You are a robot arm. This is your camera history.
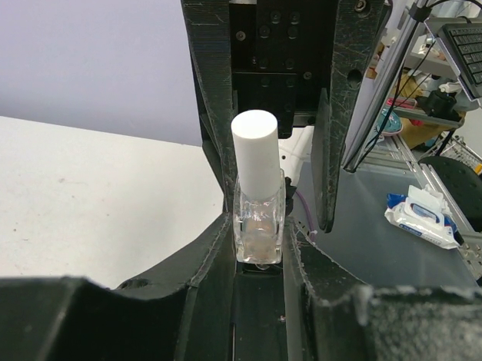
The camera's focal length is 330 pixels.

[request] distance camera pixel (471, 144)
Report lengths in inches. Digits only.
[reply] 95.9
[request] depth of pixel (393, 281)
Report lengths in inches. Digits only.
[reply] 24.4
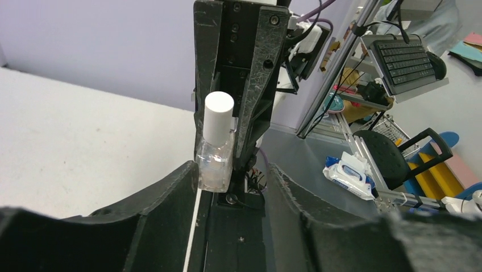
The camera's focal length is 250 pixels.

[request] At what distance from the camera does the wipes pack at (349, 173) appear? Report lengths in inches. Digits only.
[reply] 30.6
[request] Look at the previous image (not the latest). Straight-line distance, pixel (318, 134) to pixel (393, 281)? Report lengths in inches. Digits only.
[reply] 21.7
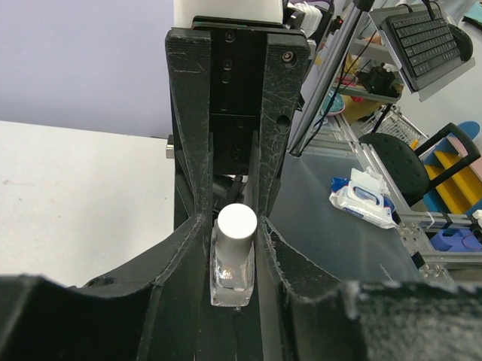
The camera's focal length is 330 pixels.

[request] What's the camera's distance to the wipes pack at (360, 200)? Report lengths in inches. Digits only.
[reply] 30.8
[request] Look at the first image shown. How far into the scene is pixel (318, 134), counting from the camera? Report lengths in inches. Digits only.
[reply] 7.3
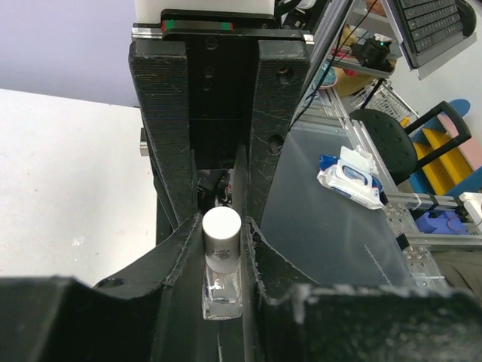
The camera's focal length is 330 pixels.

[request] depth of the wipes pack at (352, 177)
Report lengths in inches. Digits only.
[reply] 30.8
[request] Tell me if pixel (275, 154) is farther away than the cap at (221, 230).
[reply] yes
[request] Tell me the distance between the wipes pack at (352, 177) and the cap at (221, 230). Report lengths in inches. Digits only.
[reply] 28.0
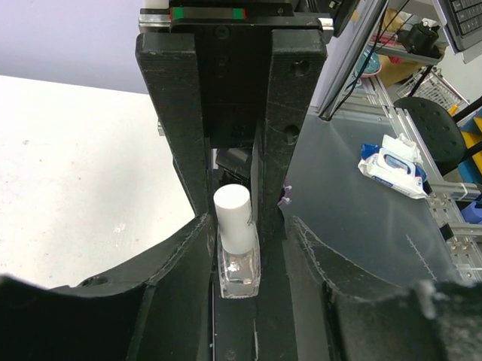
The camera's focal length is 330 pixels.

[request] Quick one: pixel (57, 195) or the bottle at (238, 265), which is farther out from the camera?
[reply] pixel (57, 195)
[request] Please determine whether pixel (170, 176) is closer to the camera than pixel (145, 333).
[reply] no
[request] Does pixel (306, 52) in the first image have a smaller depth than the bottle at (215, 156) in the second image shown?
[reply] no
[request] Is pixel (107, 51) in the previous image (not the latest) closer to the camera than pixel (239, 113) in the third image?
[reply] no
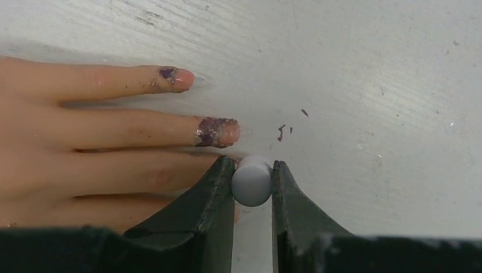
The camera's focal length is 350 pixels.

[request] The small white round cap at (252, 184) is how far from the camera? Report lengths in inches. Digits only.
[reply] 5.1
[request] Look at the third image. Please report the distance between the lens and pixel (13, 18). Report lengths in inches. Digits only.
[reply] 24.7
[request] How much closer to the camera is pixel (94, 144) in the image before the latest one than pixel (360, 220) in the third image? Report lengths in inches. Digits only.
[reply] 5.2
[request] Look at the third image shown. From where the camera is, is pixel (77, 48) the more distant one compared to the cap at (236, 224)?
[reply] yes
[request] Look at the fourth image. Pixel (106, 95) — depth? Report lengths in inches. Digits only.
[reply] 30.7
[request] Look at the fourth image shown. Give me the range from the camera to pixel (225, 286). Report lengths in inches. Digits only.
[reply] 6.0
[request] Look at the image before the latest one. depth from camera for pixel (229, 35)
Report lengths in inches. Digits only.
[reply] 5.1
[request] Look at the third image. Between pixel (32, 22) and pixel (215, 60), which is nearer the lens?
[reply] pixel (215, 60)
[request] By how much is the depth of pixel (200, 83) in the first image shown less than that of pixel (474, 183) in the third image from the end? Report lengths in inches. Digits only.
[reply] 65.1
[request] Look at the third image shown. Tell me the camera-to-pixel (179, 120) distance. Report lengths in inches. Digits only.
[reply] 6.7
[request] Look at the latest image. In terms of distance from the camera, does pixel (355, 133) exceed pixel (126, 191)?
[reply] yes
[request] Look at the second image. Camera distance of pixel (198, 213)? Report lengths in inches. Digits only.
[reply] 23.2
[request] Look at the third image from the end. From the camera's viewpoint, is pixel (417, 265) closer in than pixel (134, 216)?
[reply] no
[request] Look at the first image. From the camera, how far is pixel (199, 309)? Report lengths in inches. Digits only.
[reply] 3.0
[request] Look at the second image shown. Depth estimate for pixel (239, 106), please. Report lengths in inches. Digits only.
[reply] 9.1
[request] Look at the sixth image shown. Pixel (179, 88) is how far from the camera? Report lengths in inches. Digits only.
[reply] 5.9
